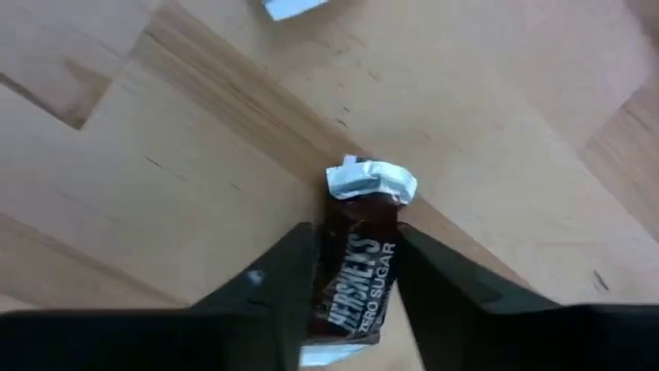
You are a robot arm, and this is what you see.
At what distance from the camera does pixel (378, 68) appear?
(1) 0.096 m
(2) 0.164 m
(1)
Calculate the distance from pixel (378, 68) to pixel (317, 31).
0.020 m
Tell me if pixel (601, 149) is farther away than pixel (317, 31).
(1) No
(2) Yes
(2)
